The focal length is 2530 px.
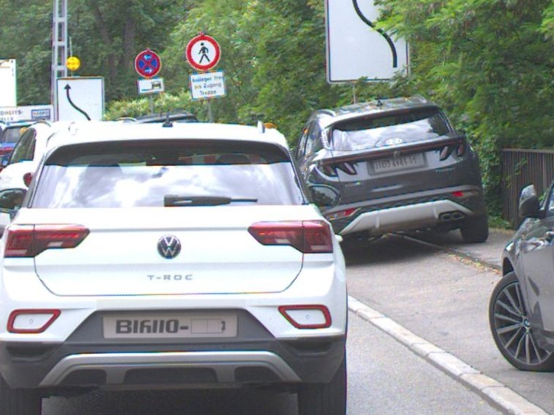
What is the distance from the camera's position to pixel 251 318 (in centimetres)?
1158

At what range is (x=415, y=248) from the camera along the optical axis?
28.1 m

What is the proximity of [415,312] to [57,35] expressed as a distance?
56211mm

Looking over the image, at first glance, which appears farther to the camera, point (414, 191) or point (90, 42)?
point (90, 42)

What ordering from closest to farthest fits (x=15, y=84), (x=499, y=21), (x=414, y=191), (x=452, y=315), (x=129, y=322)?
(x=129, y=322), (x=452, y=315), (x=414, y=191), (x=499, y=21), (x=15, y=84)

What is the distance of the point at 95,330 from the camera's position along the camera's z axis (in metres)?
11.5

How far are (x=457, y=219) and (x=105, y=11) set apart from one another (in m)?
50.8

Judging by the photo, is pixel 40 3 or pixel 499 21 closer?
pixel 499 21

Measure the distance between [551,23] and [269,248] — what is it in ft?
60.9

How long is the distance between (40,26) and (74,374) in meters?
63.8

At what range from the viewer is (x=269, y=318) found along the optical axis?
1158cm

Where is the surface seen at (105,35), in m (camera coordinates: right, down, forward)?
(-4.92, -4.91, 72.35)

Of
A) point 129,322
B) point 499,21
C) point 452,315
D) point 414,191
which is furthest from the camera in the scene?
point 499,21

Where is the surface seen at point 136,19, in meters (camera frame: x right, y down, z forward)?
(-4.17, -5.53, 74.65)

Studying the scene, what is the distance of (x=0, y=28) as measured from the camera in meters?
76.0

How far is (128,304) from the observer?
11614mm

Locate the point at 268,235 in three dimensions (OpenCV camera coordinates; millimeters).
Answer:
(-36, 129, 11636)

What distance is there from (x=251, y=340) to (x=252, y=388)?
0.25m

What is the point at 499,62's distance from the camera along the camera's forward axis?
28.2m

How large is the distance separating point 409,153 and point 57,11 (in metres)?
47.6

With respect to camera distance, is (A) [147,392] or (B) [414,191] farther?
(B) [414,191]

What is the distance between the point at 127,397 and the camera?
11707 millimetres

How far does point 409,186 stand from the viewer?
26063 millimetres
